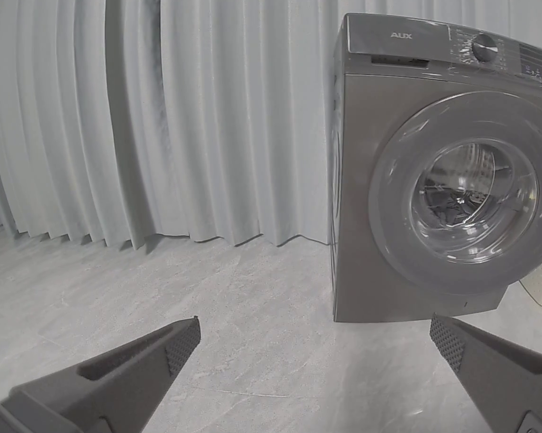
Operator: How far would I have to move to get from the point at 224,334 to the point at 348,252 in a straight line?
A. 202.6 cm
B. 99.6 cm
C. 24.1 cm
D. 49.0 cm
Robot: D
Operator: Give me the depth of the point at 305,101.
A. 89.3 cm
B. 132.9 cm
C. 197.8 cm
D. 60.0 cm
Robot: A
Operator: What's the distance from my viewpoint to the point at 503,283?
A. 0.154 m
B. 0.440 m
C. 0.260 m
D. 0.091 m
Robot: B
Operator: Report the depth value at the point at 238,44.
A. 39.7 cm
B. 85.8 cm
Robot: B
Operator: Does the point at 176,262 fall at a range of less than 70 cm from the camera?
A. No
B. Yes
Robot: A
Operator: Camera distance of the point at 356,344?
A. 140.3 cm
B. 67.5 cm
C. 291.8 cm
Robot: B
